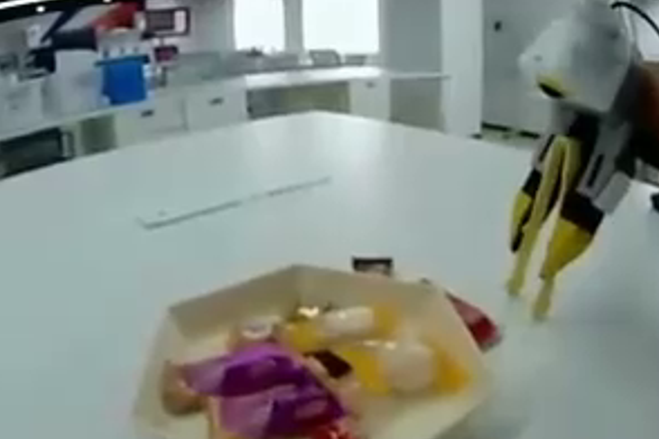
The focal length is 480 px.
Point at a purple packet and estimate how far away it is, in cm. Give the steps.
Pixel: (256, 368)
Edges: (188, 384), (298, 359)
Size in pixels = √((298 − 188)² + (384 − 359)²) = 113 px
Actual size ≈ 6.8 cm
Depth = focal length × actual size / size in pixels = 480 × 6.8 / 113 = 28.9 cm
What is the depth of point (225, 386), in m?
0.267
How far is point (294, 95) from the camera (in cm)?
327.4
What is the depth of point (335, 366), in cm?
27.7
